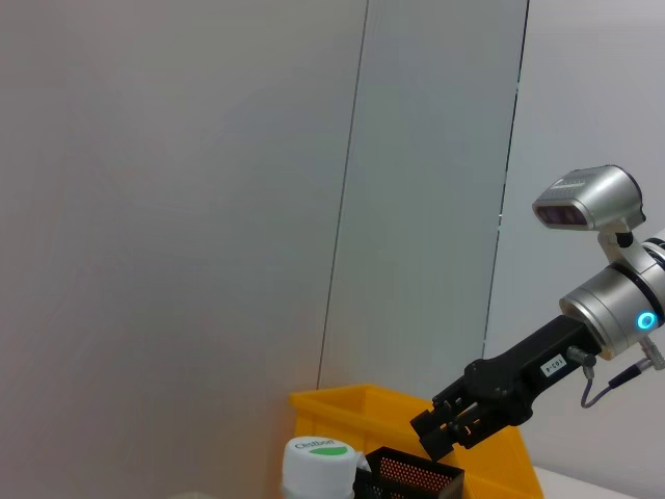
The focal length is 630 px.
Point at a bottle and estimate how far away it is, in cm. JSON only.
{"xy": [319, 465], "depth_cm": 26.1}
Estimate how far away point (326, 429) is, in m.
0.62
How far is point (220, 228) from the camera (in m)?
0.57
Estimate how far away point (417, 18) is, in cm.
77.6
